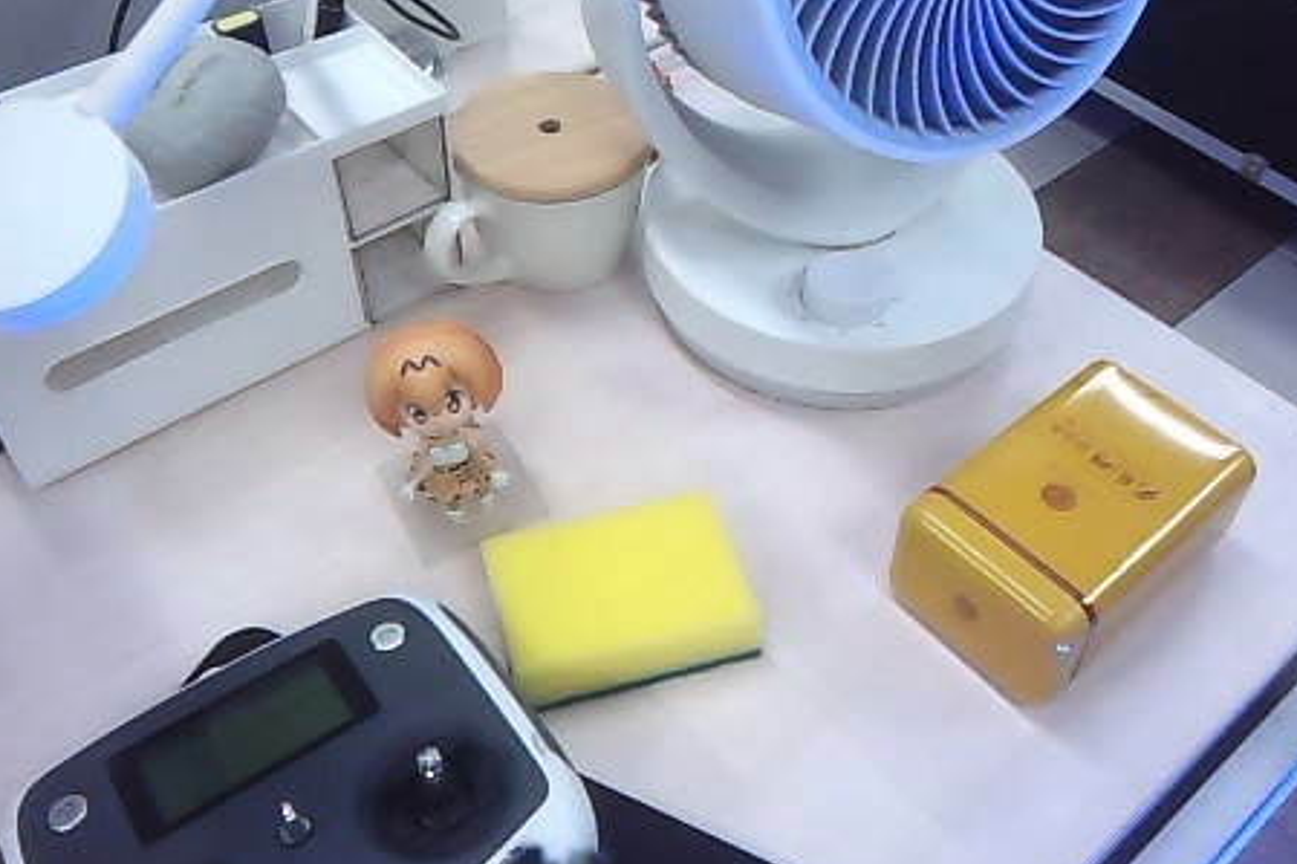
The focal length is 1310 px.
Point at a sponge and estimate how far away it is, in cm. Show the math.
Location: (628, 596)
Opposite edges: (503, 626), (741, 568)
Apparent span = √((741 − 503)² + (626 − 568)²) = 245 px
Actual span ≈ 9.9 cm
Depth = focal length × actual span ÷ apparent span = 1310 × 9.9 ÷ 245 = 52.9 cm
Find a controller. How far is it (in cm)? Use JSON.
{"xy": [275, 850], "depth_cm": 42.7}
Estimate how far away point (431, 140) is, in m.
0.633
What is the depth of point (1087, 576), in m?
0.505
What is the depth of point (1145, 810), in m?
0.506
